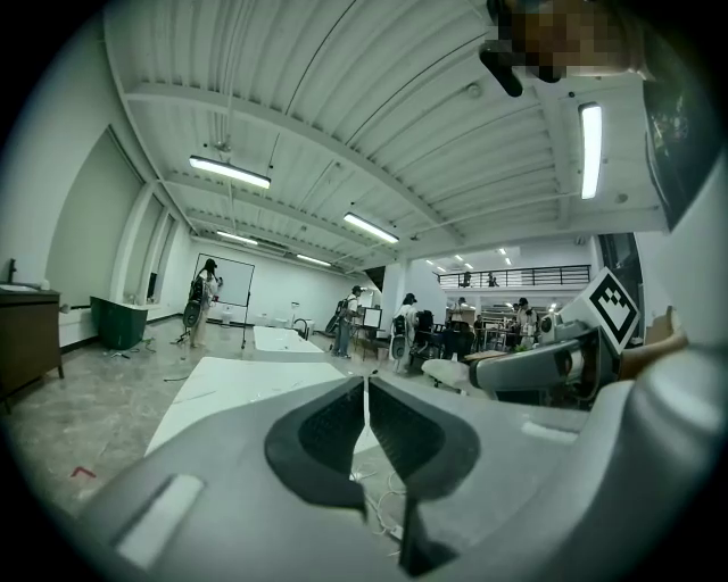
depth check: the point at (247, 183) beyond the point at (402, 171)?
yes
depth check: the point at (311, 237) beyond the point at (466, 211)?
yes
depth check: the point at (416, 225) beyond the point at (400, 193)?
yes
